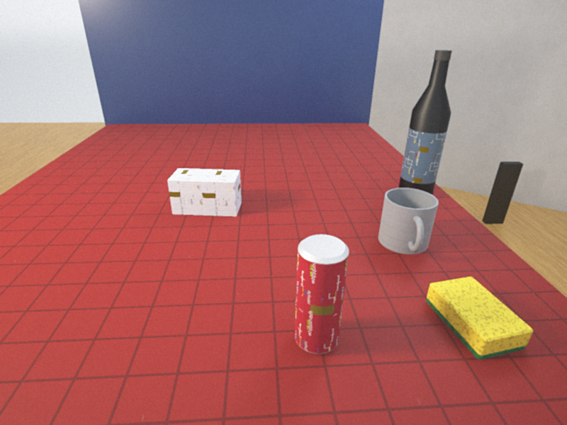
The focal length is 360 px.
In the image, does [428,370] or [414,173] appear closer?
[428,370]

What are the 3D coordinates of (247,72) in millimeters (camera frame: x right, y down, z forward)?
(-132, -515, 1308)

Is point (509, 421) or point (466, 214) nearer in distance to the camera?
point (509, 421)

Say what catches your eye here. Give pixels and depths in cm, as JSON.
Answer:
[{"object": "bottle", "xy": [427, 129], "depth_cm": 71.7}, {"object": "can", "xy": [320, 292], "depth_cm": 36.7}, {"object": "mug", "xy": [407, 220], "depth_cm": 57.1}, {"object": "sponge", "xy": [478, 318], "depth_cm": 42.3}]

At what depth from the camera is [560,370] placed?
0.396m

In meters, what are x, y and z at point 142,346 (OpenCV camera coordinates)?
(-0.166, 0.158, 0.420)

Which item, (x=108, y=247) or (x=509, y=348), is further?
(x=108, y=247)

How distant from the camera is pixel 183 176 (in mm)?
696

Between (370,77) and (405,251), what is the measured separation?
0.953 meters

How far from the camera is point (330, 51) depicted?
1.294 meters

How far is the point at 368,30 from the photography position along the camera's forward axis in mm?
1270

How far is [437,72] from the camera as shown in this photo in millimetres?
688

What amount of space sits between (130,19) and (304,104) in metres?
0.667

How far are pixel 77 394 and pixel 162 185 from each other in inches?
21.57

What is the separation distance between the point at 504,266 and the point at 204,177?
0.545m

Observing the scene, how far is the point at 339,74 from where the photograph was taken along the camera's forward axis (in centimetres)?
133.2

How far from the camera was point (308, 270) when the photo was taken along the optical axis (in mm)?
360

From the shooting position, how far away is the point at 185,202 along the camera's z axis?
70.0 centimetres
